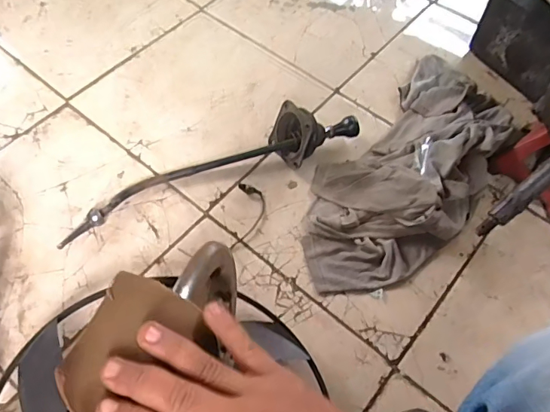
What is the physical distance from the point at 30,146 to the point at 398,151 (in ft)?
2.317

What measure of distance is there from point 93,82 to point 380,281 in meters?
0.693

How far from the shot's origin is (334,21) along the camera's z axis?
1.085m

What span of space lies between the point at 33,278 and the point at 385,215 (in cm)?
61.5

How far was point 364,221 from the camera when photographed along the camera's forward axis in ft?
2.714

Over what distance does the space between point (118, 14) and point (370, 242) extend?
0.753m

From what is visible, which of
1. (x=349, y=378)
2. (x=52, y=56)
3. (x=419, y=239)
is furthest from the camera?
(x=52, y=56)

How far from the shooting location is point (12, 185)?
832 millimetres

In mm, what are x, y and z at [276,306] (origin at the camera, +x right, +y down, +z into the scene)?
(1, 164, 764)

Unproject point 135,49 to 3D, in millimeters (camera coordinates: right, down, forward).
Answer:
(-305, -343, 1003)

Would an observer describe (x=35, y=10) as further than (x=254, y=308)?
Yes

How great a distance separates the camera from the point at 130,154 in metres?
0.882

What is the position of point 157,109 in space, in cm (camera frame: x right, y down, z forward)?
(-24.1, -19.7, 94.0)

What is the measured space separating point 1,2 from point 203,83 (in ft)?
1.687

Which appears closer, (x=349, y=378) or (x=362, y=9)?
(x=349, y=378)

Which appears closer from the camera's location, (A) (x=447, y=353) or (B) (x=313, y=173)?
(A) (x=447, y=353)

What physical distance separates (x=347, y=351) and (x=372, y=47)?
670 mm

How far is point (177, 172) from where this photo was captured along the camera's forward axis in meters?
0.871

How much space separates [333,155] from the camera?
916mm

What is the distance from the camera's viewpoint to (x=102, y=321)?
28.9 cm

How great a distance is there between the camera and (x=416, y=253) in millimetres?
812

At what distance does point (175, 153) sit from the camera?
2.921 feet

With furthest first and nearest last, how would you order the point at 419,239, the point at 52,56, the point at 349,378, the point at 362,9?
the point at 362,9
the point at 52,56
the point at 419,239
the point at 349,378
